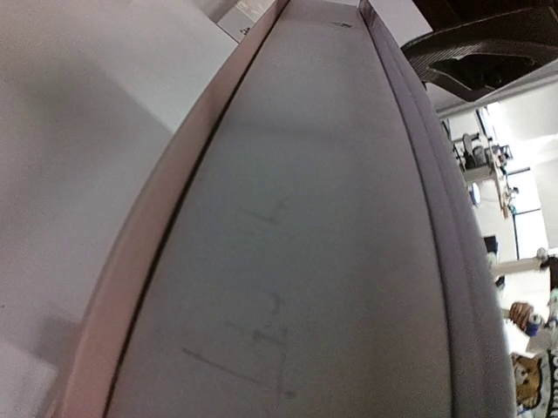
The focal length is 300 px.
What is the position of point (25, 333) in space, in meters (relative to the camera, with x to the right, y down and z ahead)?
(-0.182, 0.096, 0.154)

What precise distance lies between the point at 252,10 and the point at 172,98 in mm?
175

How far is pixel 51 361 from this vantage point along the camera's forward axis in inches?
6.35

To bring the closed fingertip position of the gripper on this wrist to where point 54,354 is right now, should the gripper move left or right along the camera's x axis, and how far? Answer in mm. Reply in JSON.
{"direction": "left", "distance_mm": 165}

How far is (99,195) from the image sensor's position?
0.219 m

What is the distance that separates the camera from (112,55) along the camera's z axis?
24.1 centimetres

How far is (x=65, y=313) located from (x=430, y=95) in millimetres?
918

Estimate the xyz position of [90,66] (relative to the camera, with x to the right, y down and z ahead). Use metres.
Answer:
(-0.171, -0.130, 0.225)

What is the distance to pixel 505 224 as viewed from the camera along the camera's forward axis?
130.37 inches

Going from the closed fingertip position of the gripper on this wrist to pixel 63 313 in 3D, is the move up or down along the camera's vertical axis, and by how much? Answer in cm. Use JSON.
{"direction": "down", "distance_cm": 3.2}

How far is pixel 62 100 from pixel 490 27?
29.1 centimetres

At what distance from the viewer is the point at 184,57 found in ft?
0.991

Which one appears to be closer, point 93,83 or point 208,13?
point 93,83

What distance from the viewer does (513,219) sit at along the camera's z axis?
319.0 cm

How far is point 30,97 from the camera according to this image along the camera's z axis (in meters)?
0.183

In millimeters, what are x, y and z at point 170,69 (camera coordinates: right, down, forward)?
(-109, -146, 287)

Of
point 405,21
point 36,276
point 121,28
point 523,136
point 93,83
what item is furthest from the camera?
point 523,136

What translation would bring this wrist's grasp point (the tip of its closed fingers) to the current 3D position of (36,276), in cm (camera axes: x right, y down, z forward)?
(-17.6, 0.2, 7.8)

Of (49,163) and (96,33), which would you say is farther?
(96,33)

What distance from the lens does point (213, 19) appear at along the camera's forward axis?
1.126 ft

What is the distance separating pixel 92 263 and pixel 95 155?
0.297 feet

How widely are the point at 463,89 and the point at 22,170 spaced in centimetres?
29.6

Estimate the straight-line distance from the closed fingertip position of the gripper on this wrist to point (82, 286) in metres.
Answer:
0.179

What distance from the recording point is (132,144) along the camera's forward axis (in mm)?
246

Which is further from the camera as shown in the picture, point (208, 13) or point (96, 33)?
point (208, 13)

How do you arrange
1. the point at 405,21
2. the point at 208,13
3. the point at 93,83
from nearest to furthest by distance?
the point at 93,83, the point at 208,13, the point at 405,21

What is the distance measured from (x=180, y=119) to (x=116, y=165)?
85 millimetres
